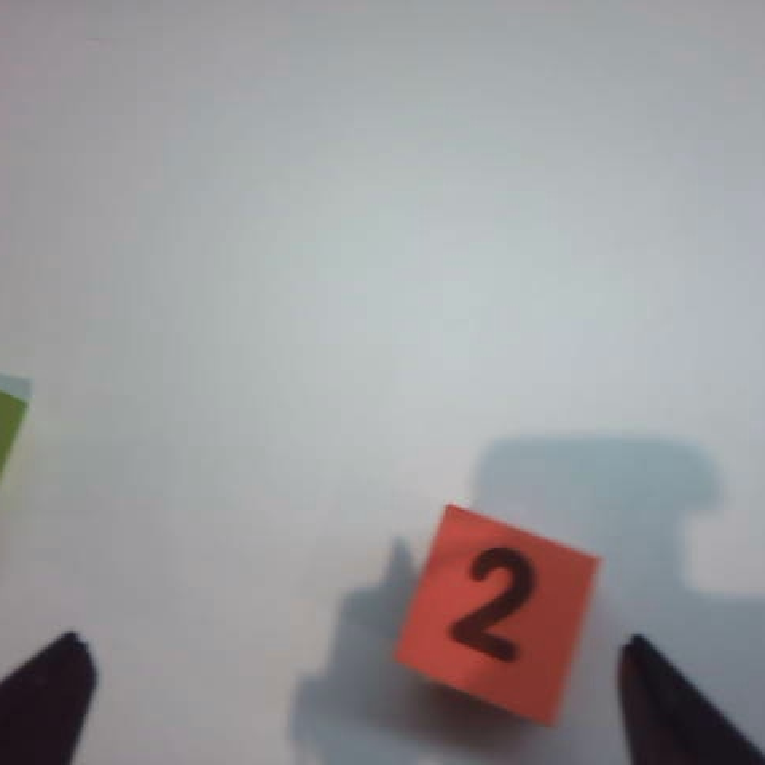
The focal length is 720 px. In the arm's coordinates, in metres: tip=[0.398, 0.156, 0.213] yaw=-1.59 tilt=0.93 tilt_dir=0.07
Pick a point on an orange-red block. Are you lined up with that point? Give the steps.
Orange-red block: at (498, 609)
Where the gripper would land if lowered straight down: (446, 664)
Offset right in the image ≈ 0.016 m
Offset up in the image ≈ 0.015 m
Image right, in the arm's axes = (cos(yaw), sin(yaw)) = (cos(-1.59), sin(-1.59)) = (-0.019, -1.000)
Image up, in the arm's axes = (-sin(yaw), cos(yaw)) = (1.000, -0.019)
Move = offset right × image right + offset up × image up = 0.016 × (-0.019, -1.000) + 0.015 × (1.000, -0.019) = (0.015, -0.016) m
Target = tip + move = (0.398, 0.156) + (0.015, -0.016) = (0.413, 0.140) m
Length of the move = √(0.015² + (-0.016)²) = 0.022 m
Lined up (within 0.02 m)? 0.022 ≥ 0.02, so no
